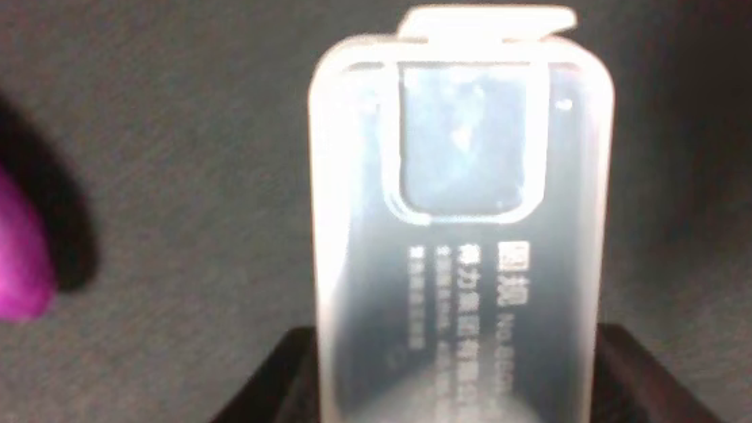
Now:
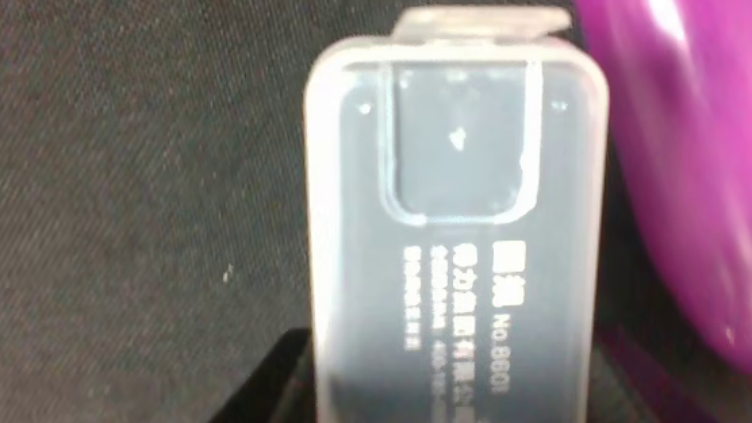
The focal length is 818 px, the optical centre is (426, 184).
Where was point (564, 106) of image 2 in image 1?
moved
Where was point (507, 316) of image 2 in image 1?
moved
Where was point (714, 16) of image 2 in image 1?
out of view
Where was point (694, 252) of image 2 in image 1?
out of view
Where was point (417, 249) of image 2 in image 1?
moved
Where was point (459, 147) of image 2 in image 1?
moved
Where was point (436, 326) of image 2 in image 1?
moved
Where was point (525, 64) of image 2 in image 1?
moved
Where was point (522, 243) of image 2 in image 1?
moved
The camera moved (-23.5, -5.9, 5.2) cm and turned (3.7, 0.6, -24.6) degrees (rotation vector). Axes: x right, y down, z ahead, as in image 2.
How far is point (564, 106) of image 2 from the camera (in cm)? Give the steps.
Match in image 1: it moved, so can't triangulate
Estimated depth ≈ 9.1 cm
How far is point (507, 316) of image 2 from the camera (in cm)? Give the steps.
Match in image 1: it moved, so can't triangulate
Estimated depth ≈ 9.7 cm
